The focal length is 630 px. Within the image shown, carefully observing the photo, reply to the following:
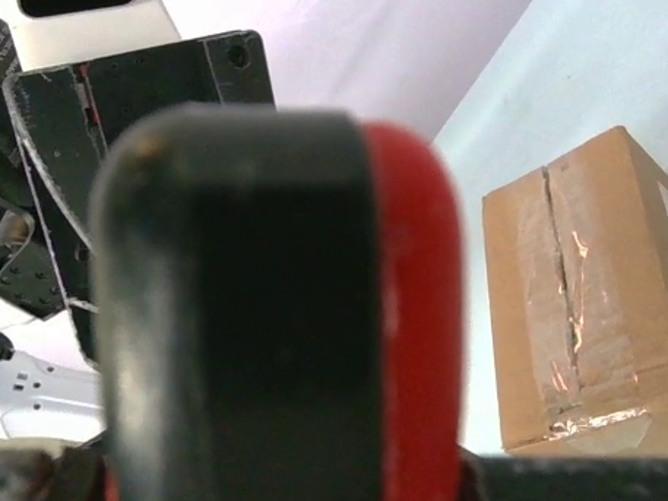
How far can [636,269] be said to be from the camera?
1.053 ft

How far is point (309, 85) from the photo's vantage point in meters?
0.766

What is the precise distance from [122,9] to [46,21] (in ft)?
0.085

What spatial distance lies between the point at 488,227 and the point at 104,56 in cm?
27.9

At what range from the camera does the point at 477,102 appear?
2.388ft

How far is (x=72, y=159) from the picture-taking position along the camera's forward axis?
186 millimetres

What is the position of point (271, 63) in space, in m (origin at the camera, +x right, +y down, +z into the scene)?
(-0.076, -0.220, 0.743)

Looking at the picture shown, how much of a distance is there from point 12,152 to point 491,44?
0.673 meters

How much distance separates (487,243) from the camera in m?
0.414

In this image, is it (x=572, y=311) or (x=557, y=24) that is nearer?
(x=572, y=311)

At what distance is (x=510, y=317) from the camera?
1.203 feet

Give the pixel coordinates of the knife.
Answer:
(278, 352)

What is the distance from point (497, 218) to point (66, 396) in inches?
13.99

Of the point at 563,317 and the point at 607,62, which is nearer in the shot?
the point at 563,317

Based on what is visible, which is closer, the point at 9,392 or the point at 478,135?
the point at 9,392

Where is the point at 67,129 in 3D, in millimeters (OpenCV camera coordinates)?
(-82, -37, 187)

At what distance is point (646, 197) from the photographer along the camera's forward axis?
0.345m

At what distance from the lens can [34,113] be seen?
0.602ft
